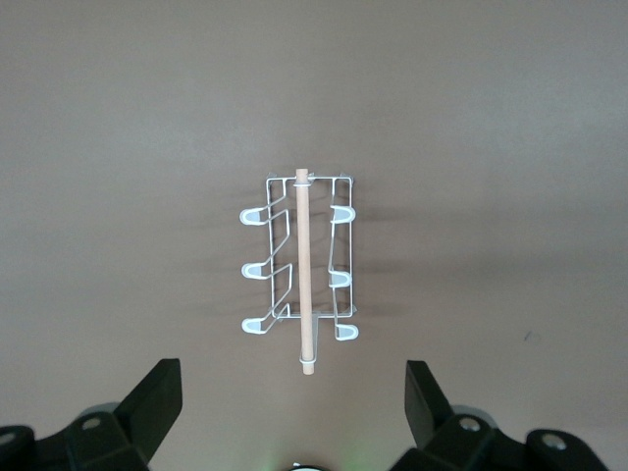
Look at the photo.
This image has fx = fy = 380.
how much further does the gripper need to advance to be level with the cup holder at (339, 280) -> 0.300 metres
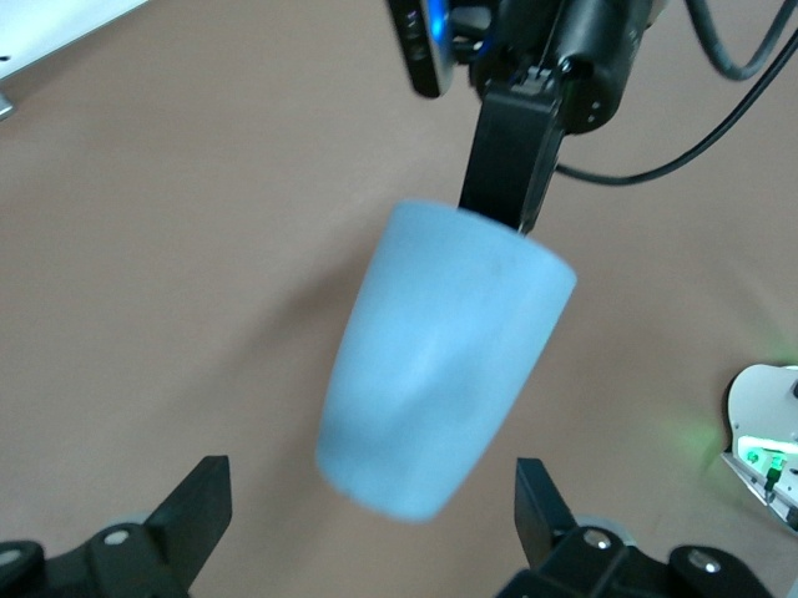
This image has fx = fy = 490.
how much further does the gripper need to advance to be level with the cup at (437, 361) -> 0.088 metres
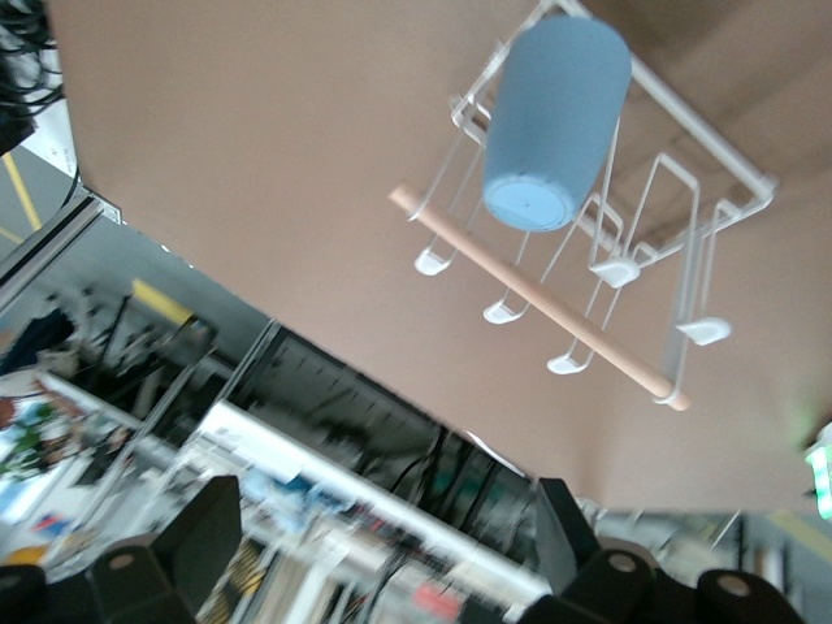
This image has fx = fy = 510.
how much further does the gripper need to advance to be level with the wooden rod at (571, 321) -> 0.166 metres
